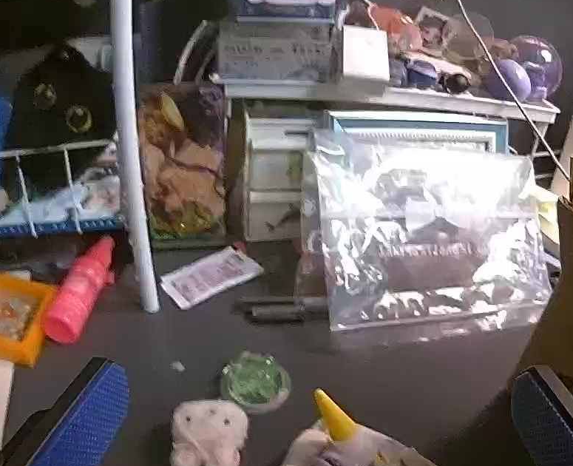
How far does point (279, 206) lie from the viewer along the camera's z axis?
42.9 cm

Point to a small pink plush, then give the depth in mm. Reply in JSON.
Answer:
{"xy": [207, 437], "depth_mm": 239}

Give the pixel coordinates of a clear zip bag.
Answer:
[429, 248]

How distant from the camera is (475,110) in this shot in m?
0.395

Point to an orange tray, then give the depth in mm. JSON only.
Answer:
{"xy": [4, 319], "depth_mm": 305}

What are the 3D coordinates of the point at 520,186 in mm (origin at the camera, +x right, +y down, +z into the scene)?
(221, -45, 391)

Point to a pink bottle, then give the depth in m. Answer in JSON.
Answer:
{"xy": [81, 293], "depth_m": 0.329}

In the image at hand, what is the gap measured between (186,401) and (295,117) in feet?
0.818

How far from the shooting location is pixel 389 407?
28.8 centimetres

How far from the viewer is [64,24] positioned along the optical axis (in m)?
0.412

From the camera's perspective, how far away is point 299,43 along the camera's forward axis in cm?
34.7

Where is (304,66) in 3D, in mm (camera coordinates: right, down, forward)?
(14, -140, 366)

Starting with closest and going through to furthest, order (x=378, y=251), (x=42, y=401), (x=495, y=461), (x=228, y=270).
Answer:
(x=495, y=461) → (x=42, y=401) → (x=378, y=251) → (x=228, y=270)

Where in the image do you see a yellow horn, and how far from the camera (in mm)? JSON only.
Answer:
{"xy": [335, 419], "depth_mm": 212}

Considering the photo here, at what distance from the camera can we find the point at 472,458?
250mm

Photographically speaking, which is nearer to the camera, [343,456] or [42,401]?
[343,456]

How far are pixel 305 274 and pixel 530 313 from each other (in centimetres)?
20.5

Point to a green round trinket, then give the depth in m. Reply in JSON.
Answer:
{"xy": [255, 379], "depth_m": 0.294}

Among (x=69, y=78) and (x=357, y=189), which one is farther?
(x=357, y=189)

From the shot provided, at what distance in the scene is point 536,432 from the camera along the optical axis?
0.090 metres

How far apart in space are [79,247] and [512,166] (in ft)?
1.386

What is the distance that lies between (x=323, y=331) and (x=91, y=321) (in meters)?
0.187

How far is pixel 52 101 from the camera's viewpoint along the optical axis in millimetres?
277
